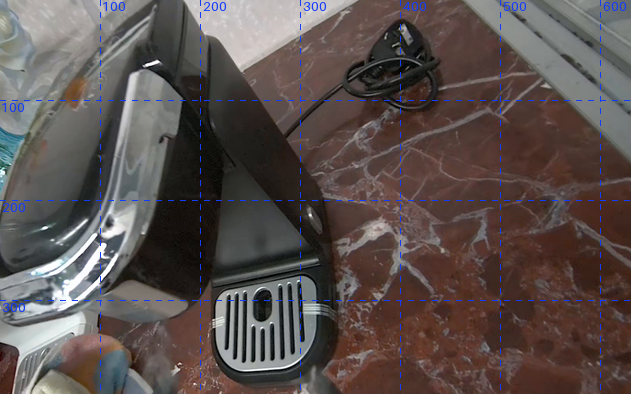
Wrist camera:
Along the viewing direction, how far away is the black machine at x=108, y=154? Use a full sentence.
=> The black machine at x=108, y=154 is at a depth of 13.3cm.
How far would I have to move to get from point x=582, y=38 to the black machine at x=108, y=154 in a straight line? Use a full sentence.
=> The segment joining point x=582, y=38 and the black machine at x=108, y=154 has a length of 46.5cm.
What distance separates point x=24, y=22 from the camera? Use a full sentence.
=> Seen from the camera, point x=24, y=22 lies at a depth of 43.3cm.
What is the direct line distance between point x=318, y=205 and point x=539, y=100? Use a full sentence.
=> Taking depth into account, point x=318, y=205 and point x=539, y=100 are 20.7cm apart.
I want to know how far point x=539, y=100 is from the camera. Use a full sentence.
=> Along the camera's viewing axis, point x=539, y=100 is 34.9cm out.
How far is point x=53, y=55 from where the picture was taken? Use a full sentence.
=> Point x=53, y=55 sits 47.7cm from the camera.
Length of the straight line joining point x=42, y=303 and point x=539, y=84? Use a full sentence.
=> Point x=42, y=303 and point x=539, y=84 sit about 40.9cm from each other.
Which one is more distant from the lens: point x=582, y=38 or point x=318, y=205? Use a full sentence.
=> Of the two, point x=582, y=38 and point x=318, y=205, the farther is point x=582, y=38.
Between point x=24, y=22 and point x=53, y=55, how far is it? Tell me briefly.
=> Straight-line distance, point x=53, y=55 to point x=24, y=22: 5.5cm.
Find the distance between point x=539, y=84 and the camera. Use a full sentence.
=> Looking through the camera, point x=539, y=84 is about 35.8cm away.
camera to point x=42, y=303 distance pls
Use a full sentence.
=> The range from the camera to point x=42, y=303 is 12.9cm.
